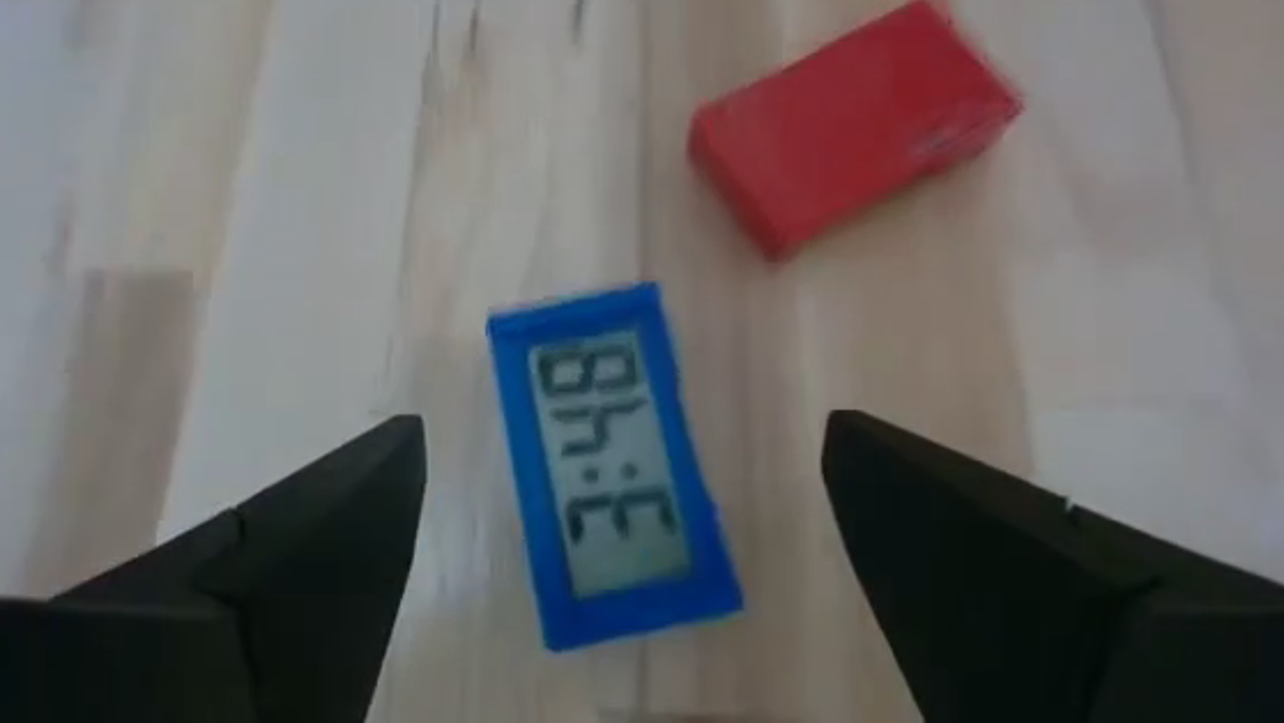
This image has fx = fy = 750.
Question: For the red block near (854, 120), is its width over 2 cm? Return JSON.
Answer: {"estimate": true}

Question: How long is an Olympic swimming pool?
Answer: An Olympic swimming pool is 50 metres long.

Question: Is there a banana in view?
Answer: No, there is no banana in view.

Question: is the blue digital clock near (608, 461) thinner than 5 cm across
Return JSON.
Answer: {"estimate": true}

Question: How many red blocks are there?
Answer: One red block.

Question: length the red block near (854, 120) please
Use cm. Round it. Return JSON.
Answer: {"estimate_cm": 6}

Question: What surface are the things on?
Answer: A light wooden surface.

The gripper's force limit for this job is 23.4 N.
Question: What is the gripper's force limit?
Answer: The gripper's force limit is 23.4 N.

